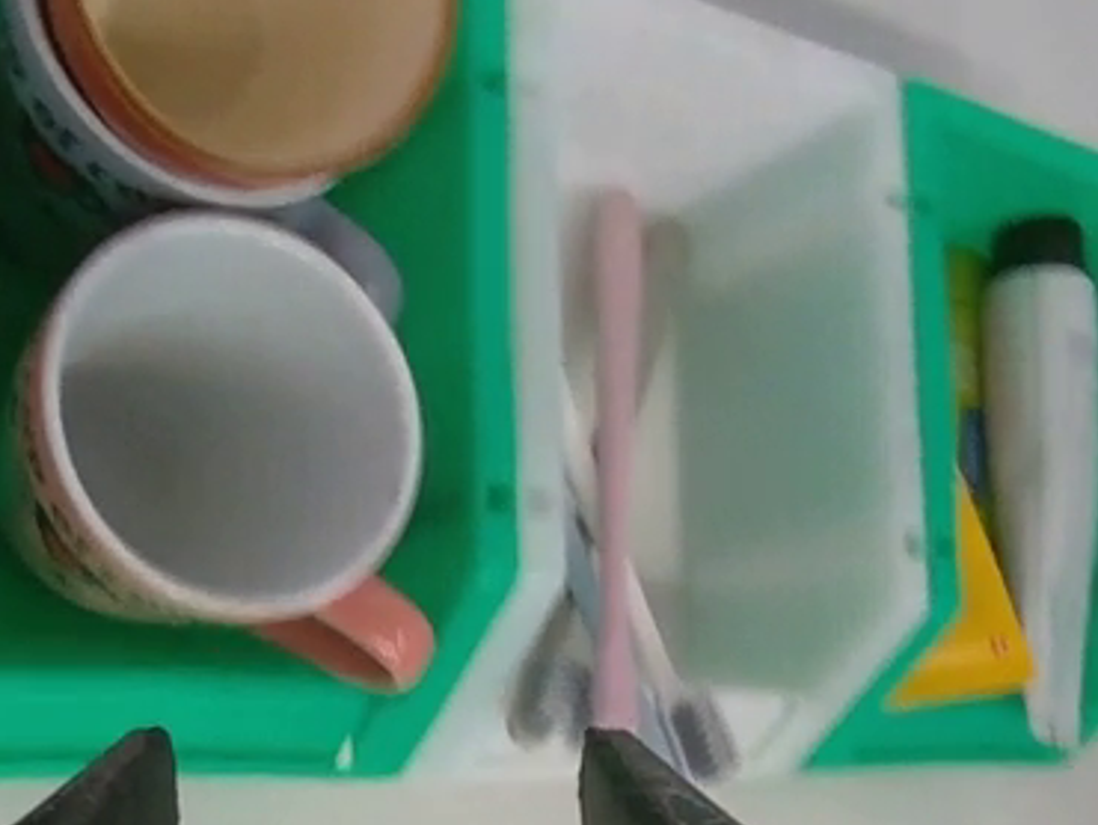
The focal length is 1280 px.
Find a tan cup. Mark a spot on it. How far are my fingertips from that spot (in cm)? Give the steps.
Where the fingertips would meet: at (379, 756), depth: about 14.9 cm
Tan cup: at (250, 4), depth: about 23.6 cm
Ahead = object depth - fingertip depth = 23.6 - 14.9 = 8.7 cm
Right of the fingertips: about -2.5 cm
Down from the fingertips: about -12.9 cm
Total distance = sqrt(ahead^2 + right^2 + down^2) = sqrt(8.7^2 + (-2.5)^2 + (-12.9)^2) = 15.8 cm
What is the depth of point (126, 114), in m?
0.194
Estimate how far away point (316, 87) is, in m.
0.217
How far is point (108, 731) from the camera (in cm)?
25.0
